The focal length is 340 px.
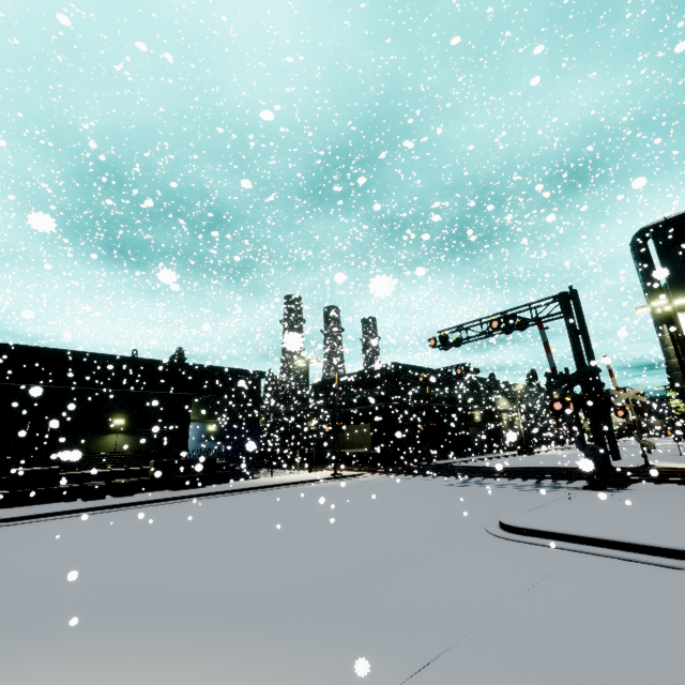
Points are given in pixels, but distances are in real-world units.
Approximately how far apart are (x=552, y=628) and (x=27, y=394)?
87.0 feet

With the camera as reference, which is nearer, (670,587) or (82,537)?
(670,587)

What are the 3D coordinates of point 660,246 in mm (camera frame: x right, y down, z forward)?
(20991, -6315, 22578)

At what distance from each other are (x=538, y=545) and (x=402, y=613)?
15.8ft

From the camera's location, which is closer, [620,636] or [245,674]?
[245,674]

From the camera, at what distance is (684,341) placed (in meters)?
31.5

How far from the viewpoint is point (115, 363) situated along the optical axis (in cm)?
2986

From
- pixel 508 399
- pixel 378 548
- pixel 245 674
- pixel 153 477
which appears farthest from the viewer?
pixel 508 399

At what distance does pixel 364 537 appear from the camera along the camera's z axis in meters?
9.59

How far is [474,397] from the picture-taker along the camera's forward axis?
1945 inches

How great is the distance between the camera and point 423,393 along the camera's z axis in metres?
41.3

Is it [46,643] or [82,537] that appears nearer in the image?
[46,643]

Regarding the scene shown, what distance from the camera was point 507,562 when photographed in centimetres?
721

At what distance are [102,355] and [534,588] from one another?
3349 centimetres

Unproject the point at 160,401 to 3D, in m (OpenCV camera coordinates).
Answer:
(-13.17, 4.29, 24.72)

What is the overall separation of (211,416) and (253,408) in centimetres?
443

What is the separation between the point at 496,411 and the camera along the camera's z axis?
1941 inches

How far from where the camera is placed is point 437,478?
72.6 feet

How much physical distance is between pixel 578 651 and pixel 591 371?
46.9 ft

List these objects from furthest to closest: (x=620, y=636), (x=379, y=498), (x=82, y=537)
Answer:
1. (x=379, y=498)
2. (x=82, y=537)
3. (x=620, y=636)

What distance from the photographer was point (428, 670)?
3.94 m

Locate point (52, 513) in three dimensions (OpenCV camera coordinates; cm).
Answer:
(-1267, 747, 1498)

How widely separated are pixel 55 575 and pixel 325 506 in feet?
30.2
